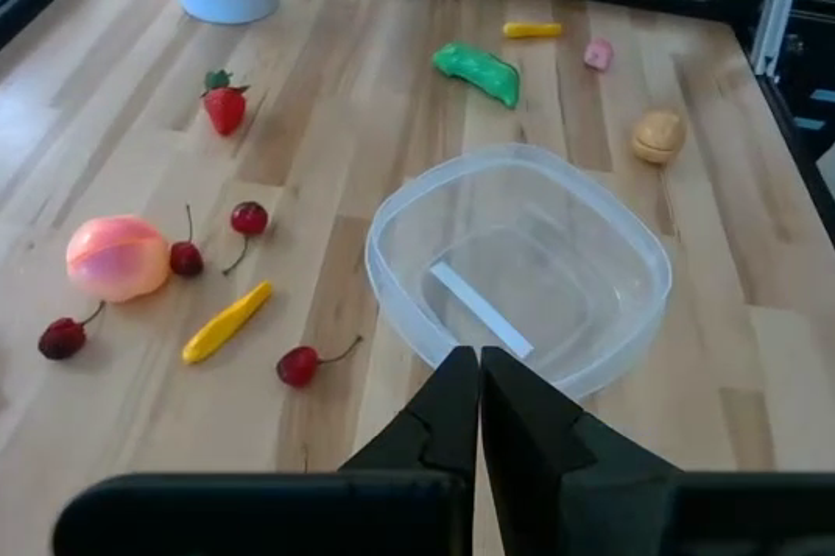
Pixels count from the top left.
Suppose a tracker confused the two and placed the green pepper near [461, 61] at the strawberry near [223, 95]'s location. In the image, is its error toward the left or right?
=> Left
Which side of the frame, left or right, is free of the strawberry near [223, 95]?
=> Right
With a horizontal ruler's zero at the left edge of the photo, which has the smaller reading, the yellow pepper near [223, 326] or the green pepper near [461, 61]?
=> The yellow pepper
Assuming identical actual sizes, which would cover fewer pixels: the green pepper near [461, 61] or the yellow pepper near [223, 326]?
=> The green pepper
